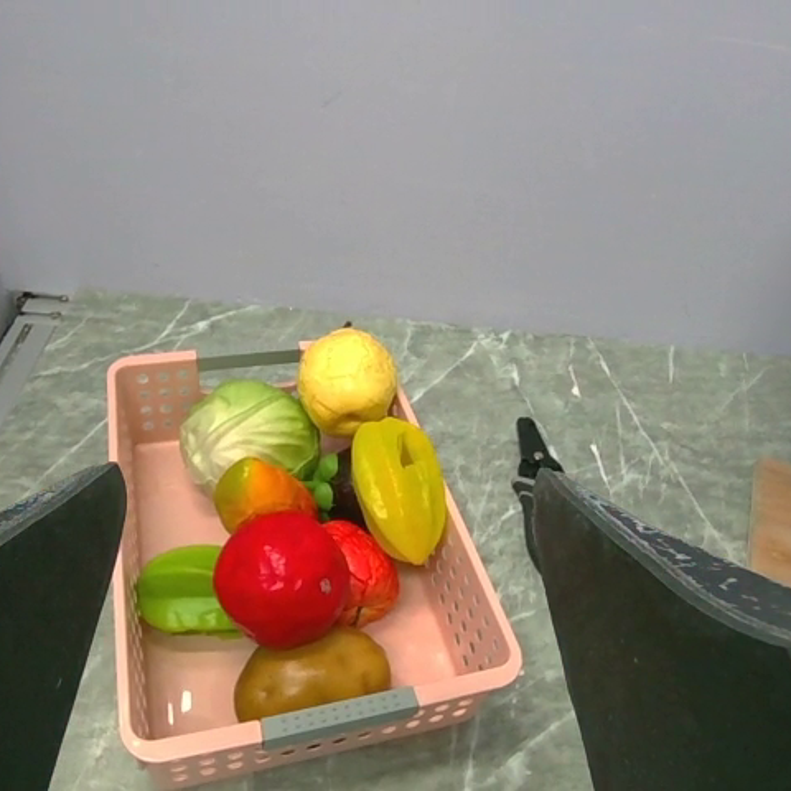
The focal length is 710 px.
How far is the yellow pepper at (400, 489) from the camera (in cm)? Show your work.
Real size ≈ 9.5 cm
Edge pixels: (380, 421), (422, 563)
Size in pixels = √((422 − 380)² + (563 − 421)²) = 148 px
Depth = focal length × real size ÷ size in pixels = 710 × 9.5 ÷ 148 = 45.6 cm
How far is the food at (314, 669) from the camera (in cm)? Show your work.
Real size ≈ 8.7 cm
Edge pixels: (235, 687), (385, 654)
Size in pixels = √((385 − 235)² + (687 − 654)²) = 154 px
Depth = focal length × real size ÷ size in pixels = 710 × 8.7 ÷ 154 = 40.1 cm
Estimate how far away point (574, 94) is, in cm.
58.7
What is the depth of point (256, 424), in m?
0.494
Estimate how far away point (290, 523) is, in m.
0.392
